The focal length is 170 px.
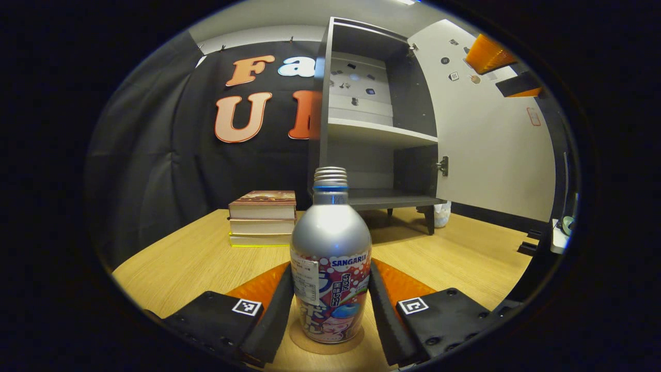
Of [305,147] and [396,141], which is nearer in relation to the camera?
[396,141]

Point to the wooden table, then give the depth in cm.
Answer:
(196, 258), 26.2 cm

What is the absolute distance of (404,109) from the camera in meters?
0.566

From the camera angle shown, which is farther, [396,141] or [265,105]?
[265,105]

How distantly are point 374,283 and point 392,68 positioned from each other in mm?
950

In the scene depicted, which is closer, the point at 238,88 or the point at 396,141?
the point at 396,141

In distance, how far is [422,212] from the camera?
46.8 cm

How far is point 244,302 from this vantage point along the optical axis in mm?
62

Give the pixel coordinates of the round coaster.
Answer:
[326, 349]

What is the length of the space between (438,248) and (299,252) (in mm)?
433

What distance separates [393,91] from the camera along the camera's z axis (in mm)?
617

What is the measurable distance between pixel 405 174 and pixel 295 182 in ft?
1.635

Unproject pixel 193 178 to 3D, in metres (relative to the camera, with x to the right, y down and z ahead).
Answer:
(-0.747, -0.060, 0.693)

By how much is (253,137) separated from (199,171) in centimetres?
39.0

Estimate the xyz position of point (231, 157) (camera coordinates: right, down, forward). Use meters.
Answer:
(-0.484, -0.171, 0.712)

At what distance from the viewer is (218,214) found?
63.5 cm

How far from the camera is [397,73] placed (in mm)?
549

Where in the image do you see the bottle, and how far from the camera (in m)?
(330, 263), 0.095 m

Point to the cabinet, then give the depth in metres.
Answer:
[361, 124], 0.338 metres

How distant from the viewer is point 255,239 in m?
0.385

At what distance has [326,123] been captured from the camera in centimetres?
32.5
